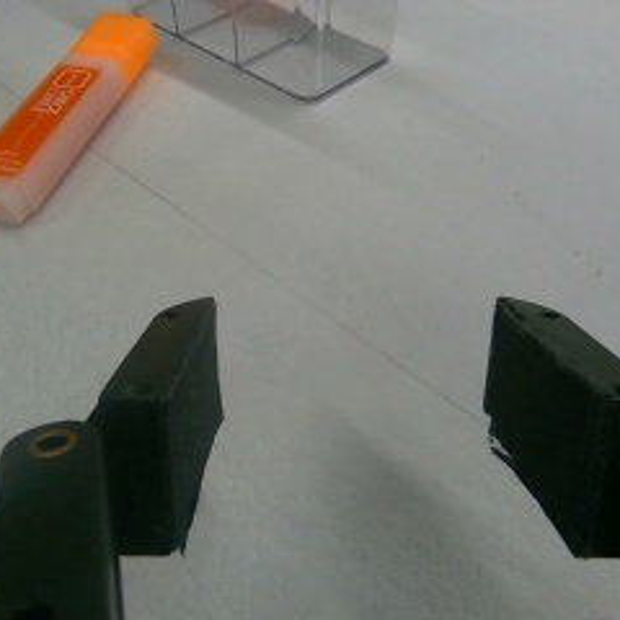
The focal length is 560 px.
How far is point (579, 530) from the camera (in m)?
0.075
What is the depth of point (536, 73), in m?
0.252
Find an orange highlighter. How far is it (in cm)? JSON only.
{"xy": [6, 182], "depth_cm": 17.7}
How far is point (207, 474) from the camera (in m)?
0.134
